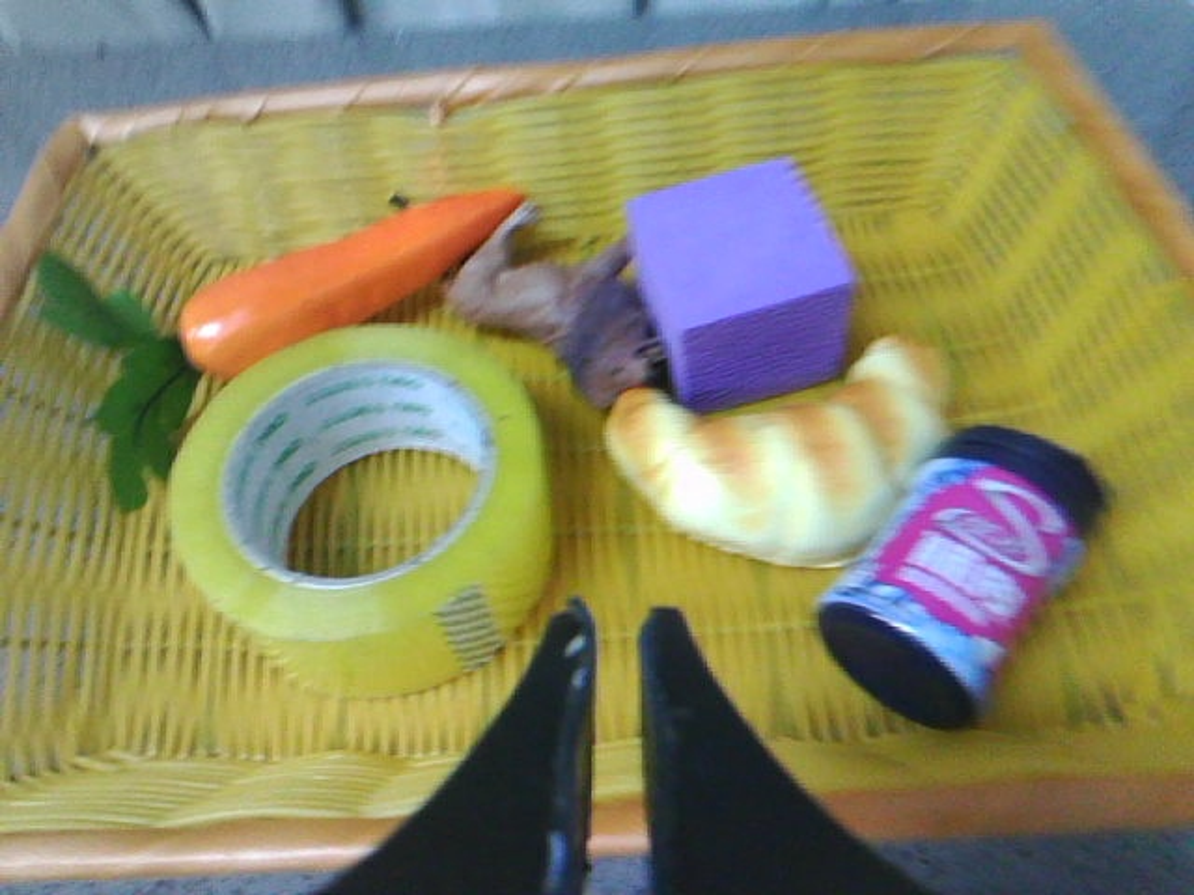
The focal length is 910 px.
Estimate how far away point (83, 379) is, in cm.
33.1
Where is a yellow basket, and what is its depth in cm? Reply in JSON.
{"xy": [1017, 237], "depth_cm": 34.5}
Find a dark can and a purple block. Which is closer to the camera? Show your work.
Dark can: pixel (922, 619), depth ≈ 23.2 cm
Purple block: pixel (749, 280), depth ≈ 29.6 cm
Comparison: 23.2 < 29.6
Closer to the camera: dark can
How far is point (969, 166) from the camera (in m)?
0.37
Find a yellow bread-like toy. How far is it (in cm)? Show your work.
Pixel: (790, 485)
Opposite edges: (644, 495), (946, 433)
Apparent span = √((946 − 644)² + (495 − 433)²) = 308 px
Actual span ≈ 9.6 cm
Depth = focal length × actual span ÷ apparent span = 910 × 9.6 ÷ 308 = 28.4 cm
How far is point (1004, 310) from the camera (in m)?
0.35
